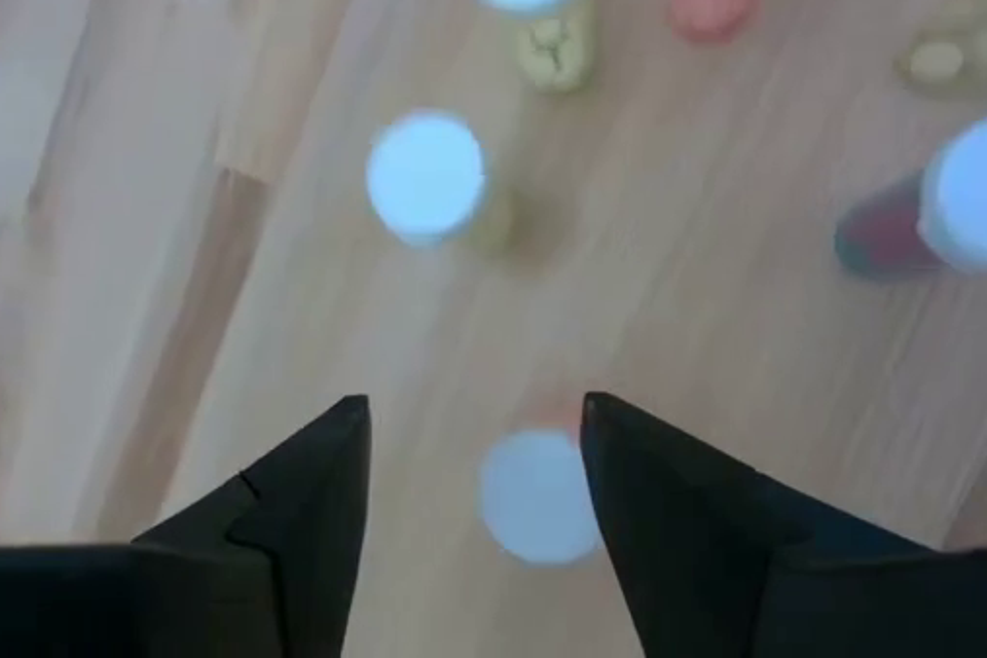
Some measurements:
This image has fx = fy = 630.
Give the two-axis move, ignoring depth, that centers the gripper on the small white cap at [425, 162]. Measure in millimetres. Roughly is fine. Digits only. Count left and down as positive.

+8, -39

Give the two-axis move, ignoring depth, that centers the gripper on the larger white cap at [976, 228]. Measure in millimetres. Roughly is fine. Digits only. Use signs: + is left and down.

-87, -32

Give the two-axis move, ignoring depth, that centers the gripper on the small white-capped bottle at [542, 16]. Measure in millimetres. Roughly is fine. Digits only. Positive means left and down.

-17, -70

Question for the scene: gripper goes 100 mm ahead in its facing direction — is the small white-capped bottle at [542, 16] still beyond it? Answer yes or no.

No

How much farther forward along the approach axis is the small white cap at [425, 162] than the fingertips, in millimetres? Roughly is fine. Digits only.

43

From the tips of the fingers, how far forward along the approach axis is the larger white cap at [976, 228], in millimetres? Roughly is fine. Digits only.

11

